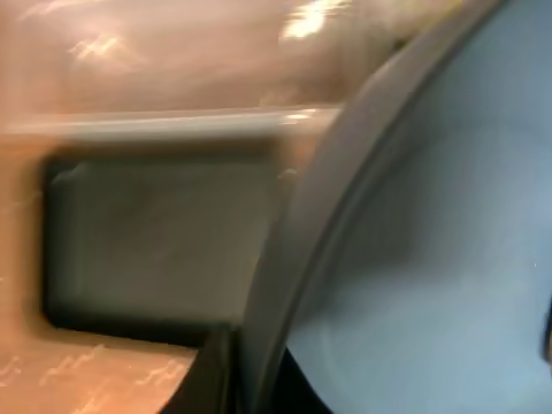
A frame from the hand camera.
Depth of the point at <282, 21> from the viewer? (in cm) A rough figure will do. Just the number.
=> 36
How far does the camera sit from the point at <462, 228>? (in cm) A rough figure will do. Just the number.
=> 12
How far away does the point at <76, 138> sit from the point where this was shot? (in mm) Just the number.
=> 405
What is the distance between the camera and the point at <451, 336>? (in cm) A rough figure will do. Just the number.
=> 13
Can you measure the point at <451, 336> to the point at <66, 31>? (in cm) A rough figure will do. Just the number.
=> 48
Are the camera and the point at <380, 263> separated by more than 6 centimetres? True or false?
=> true
